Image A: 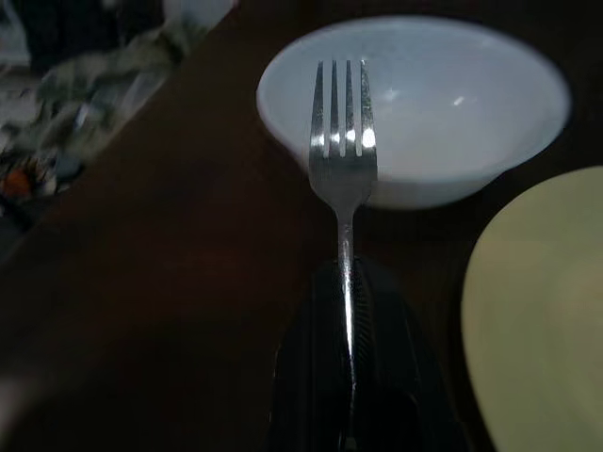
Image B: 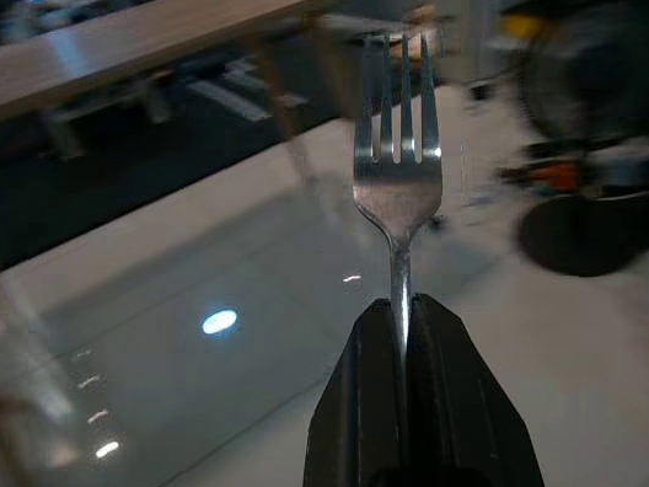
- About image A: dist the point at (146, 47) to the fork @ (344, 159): 37.7 in
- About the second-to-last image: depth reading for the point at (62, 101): 35.1 in
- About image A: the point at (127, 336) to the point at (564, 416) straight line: 6.5 in
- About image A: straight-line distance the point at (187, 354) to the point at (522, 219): 6.0 in
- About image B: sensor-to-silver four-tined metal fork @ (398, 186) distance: 4.8 in
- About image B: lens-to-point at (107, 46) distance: 38.6 in
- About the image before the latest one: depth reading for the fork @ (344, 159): 5.0 in
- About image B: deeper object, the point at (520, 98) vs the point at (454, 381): the point at (520, 98)
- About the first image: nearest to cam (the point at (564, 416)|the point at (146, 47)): the point at (564, 416)
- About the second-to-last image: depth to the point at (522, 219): 6.7 in
